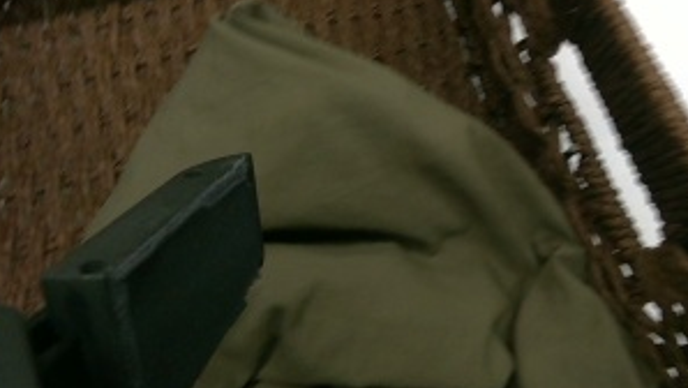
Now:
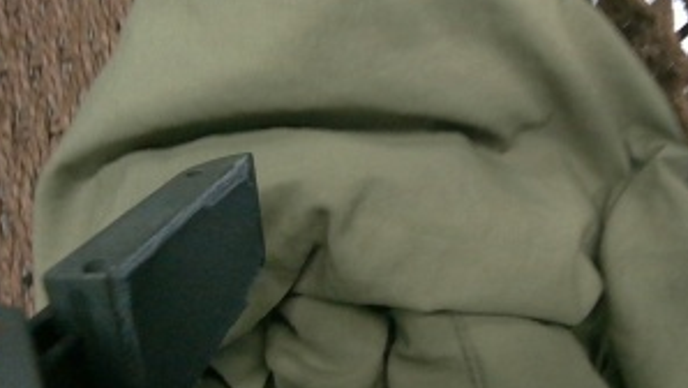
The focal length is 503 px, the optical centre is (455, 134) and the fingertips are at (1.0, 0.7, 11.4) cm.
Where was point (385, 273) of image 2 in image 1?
[327, 358]
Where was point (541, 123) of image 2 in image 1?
[462, 230]
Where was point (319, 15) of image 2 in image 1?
[281, 157]
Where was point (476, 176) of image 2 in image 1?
[406, 276]
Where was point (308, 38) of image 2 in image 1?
[272, 174]
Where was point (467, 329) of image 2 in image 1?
out of view
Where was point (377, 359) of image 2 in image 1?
out of view
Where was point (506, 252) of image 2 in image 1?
[427, 338]
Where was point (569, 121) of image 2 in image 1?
[484, 228]
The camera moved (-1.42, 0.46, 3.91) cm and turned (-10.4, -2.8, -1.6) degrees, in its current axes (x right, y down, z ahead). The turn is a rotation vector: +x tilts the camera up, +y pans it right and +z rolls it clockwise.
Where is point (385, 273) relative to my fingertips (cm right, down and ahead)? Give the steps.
Same point in image 1: (327, 358)
Lens distortion: small
With the camera's turn undone = (327, 358) rotated by (10.4, 2.8, 1.6) degrees = (355, 251)
Disparity in x = 355 - 385 = -30 px
Pixels from centre = 355 - 455 = -100 px
Depth = (focal length * move right - pixels from centre * move ahead) / disparity = (503 * (-1.42) - (-100) * 3.91) / (-30) = (-714.26 - (-391)) / (-30) = -323.26 / (-30) = 10.8 cm
Right of the camera = (x - centre x) * depth / focal length = (385 - 455) * 10.8 / 503 = -1.5 cm
Down from the camera = (y - centre y) * depth / focal length = (273 - 134) * 10.8 / 503 = 3.0 cm
From the fingertips = (right, down, depth) - fingertips = (-1.5, 3.0, 10.8) - (1.0, 0.7, 11.4) = (-2.5, 2.3, -0.6) cm
Between the fingers? no
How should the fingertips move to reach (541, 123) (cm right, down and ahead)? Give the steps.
Same point in image 1: (462, 230)
Lens distortion: small
With the camera's turn undone = (462, 230) rotated by (10.4, 2.8, 1.6) degrees = (485, 138)
Disparity in x = 485 - 541 = -56 px
Pixels from centre = 485 - 455 = 30 px
Depth = (focal length * move right - pixels from centre * move ahead) / disparity = (503 * (-1.42) - 30 * 3.91) / (-56) = (-714.26 - 117.3) / (-56) = -831.56 / (-56) = 14.8 cm
Right of the camera = (x - centre x) * depth / focal length = (541 - 455) * 14.8 / 503 = 2.5 cm
Down from the camera = (y - centre y) * depth / focal length = (123 - 134) * 14.8 / 503 = -0.3 cm
From the fingertips = (right, down, depth) - fingertips = (2.5, -0.3, 14.8) - (1.0, 0.7, 11.4) = (1.5, -1.0, 3.4) cm
Between the fingers? no
